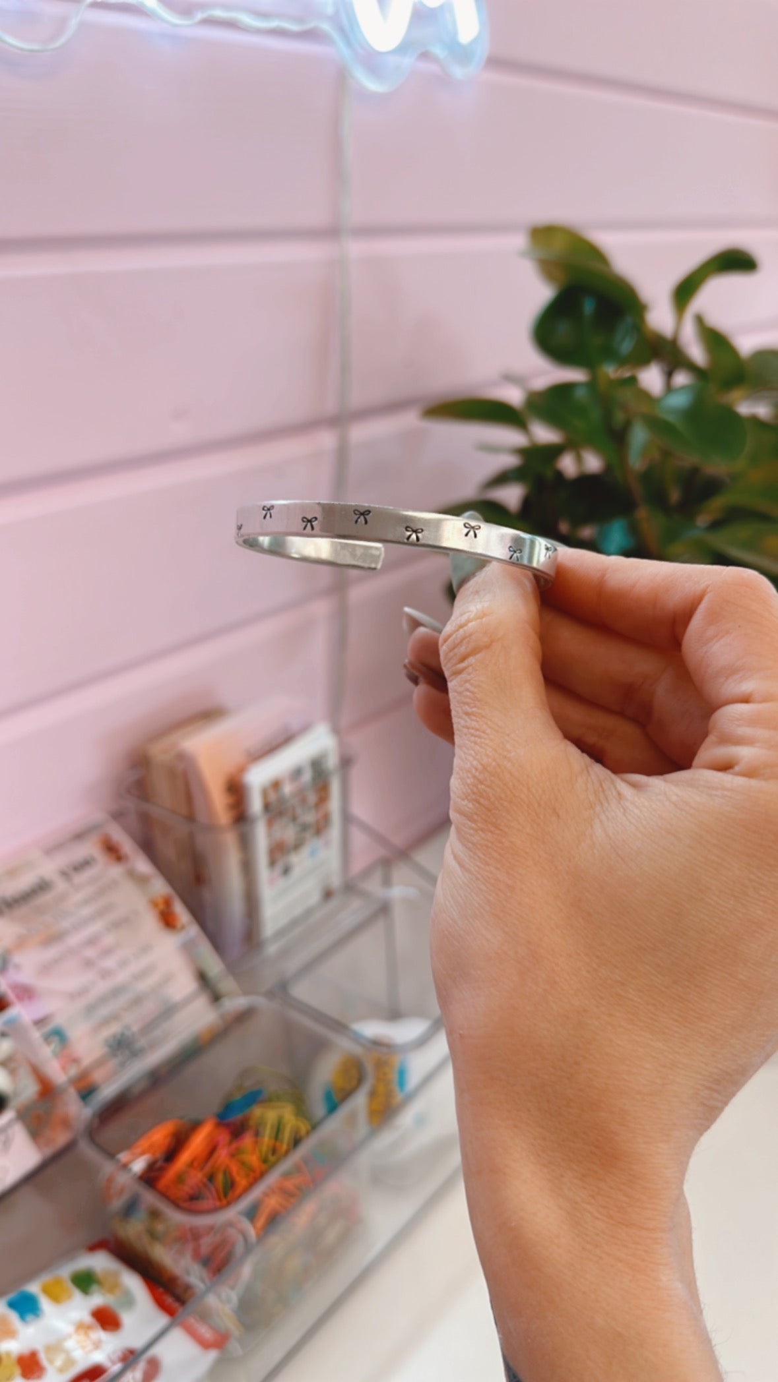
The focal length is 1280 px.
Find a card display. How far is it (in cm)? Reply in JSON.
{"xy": [296, 827], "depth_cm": 46.2}
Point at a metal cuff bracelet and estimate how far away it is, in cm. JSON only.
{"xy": [379, 528], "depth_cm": 28.1}
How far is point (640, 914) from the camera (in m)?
0.27
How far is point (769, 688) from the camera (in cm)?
28.2
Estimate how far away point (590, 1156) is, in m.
0.27
